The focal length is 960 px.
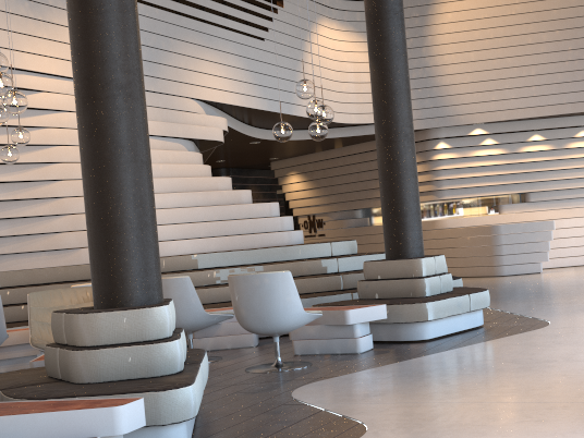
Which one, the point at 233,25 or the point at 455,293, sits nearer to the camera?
the point at 455,293

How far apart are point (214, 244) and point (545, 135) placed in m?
8.52

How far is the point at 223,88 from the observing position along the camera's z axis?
517 inches

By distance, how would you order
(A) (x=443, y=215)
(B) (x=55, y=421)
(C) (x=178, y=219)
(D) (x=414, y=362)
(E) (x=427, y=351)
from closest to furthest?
(B) (x=55, y=421) → (D) (x=414, y=362) → (E) (x=427, y=351) → (C) (x=178, y=219) → (A) (x=443, y=215)

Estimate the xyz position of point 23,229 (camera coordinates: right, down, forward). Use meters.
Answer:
(-2.75, 0.11, 9.97)

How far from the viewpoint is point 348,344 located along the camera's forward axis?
7.93 m

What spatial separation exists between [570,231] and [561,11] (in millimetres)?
4041

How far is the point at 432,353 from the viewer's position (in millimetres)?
7509

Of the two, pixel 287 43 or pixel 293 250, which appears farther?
pixel 287 43

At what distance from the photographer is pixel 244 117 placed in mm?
14776

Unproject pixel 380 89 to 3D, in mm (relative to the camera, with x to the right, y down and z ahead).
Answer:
(843, -1219, 9099)

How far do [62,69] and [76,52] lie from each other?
206 inches

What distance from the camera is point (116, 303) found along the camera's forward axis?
5.09m

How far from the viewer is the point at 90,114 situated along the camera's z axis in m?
5.13

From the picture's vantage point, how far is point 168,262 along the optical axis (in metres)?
10.4

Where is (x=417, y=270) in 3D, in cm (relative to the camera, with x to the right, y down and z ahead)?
(116, 48, 878)

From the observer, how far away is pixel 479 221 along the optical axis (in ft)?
58.1

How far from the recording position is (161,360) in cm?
490

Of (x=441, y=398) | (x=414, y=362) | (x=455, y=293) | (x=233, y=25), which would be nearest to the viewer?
(x=441, y=398)

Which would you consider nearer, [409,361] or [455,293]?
[409,361]

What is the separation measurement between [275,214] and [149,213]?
6.33 m

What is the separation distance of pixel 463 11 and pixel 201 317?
34.1 ft

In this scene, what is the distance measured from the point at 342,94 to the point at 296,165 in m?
4.32
